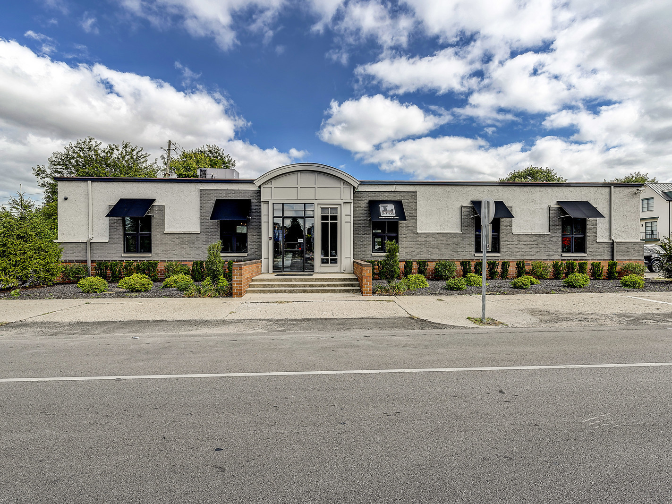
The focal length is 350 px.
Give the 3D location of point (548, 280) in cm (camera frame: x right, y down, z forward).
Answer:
(958, 127, 1570)

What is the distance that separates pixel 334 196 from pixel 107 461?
12512mm

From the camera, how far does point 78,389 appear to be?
436cm

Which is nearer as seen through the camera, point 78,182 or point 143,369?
point 143,369

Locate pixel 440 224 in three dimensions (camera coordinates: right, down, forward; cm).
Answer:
(497, -132, 1666)

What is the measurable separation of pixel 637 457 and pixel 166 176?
3217 cm

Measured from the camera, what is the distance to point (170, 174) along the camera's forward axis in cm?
3955

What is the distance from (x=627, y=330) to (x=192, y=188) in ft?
52.9

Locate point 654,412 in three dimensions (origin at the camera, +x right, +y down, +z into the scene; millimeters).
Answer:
(3259, 1638, 3550)

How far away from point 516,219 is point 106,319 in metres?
16.7

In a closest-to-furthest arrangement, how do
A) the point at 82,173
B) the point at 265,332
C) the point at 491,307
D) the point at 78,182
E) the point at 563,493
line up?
the point at 563,493
the point at 265,332
the point at 491,307
the point at 78,182
the point at 82,173

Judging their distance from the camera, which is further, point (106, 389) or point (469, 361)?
point (469, 361)

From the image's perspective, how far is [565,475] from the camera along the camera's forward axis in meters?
2.60

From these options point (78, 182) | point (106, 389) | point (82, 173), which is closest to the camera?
point (106, 389)

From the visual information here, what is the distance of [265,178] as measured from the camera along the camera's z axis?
1433cm

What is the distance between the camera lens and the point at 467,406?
149 inches

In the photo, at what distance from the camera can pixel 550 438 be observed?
310 cm

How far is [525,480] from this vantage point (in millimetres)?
2538

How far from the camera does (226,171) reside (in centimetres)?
1981

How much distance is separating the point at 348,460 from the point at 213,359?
3.44m

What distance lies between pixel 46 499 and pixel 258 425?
1.56 metres

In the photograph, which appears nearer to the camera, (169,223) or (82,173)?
(169,223)

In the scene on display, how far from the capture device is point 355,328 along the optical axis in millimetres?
7758
